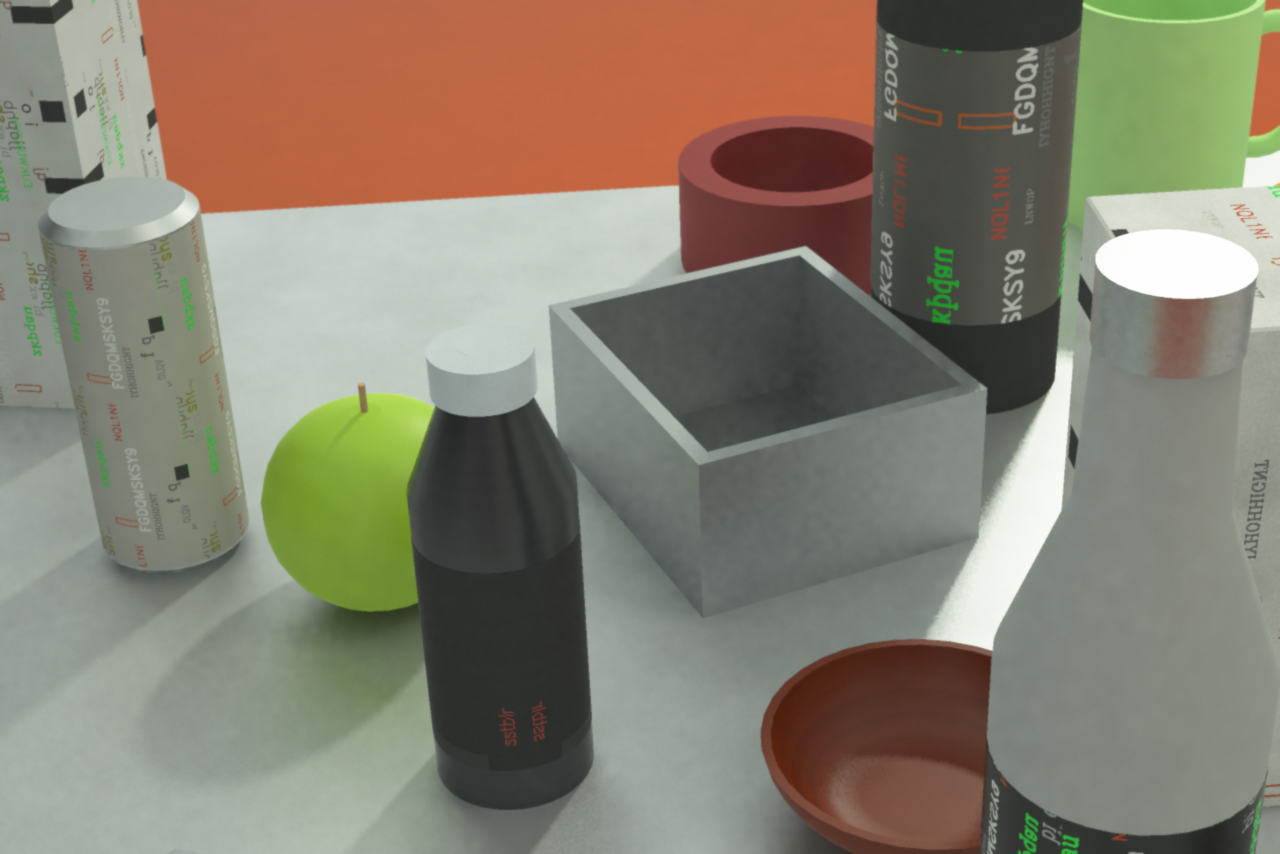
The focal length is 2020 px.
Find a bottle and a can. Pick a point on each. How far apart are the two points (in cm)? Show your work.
Bottle: pixel (499, 578), depth: about 56.4 cm
Can: pixel (146, 371), depth: about 67.8 cm
Difference across the image: about 14.0 cm
Depth difference = 67.8 - 56.4 = 11.4 cm
Straight-line distance = sqrt(difference across the image^2 + depth difference^2) = sqrt(14.0^2 + 11.4^2) = 18.1 cm
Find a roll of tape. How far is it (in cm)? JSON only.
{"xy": [779, 218], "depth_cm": 86.7}
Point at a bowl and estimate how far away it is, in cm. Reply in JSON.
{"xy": [885, 746], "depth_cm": 61.8}
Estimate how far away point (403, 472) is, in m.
0.659
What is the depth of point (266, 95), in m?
2.933
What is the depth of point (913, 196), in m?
0.763
